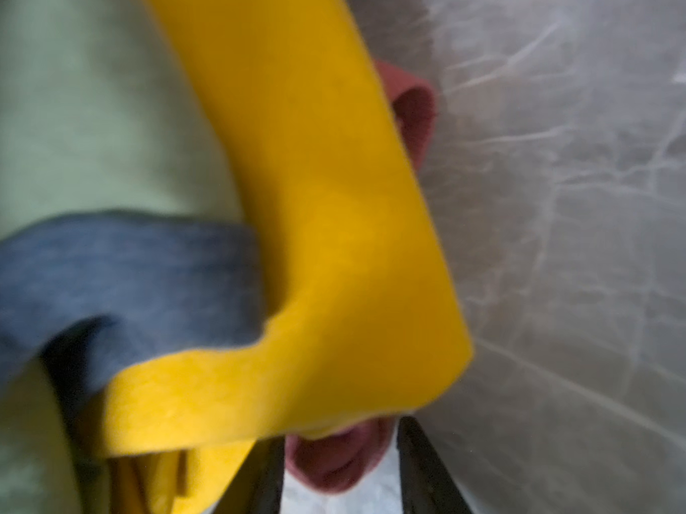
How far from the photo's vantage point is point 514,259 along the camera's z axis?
8.6 centimetres

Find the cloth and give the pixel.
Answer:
(335,466)

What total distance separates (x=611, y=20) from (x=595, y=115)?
0.020 metres

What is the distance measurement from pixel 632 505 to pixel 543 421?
2.0 centimetres

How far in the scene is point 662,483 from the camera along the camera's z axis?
0.240 ft

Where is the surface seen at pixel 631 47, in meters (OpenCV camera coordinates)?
(0.063, -0.043, 0.074)

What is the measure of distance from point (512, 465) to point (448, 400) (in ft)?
0.064

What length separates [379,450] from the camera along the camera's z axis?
0.101m

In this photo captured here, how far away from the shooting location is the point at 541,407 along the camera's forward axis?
8.4cm

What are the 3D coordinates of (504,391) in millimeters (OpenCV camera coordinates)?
(41, 32, 88)

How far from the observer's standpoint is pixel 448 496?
6.9 cm

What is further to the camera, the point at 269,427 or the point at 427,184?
the point at 427,184

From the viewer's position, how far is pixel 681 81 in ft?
0.228

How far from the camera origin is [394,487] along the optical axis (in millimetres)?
104

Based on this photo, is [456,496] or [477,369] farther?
[477,369]

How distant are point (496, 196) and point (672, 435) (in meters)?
0.058

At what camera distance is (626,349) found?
2.97 inches
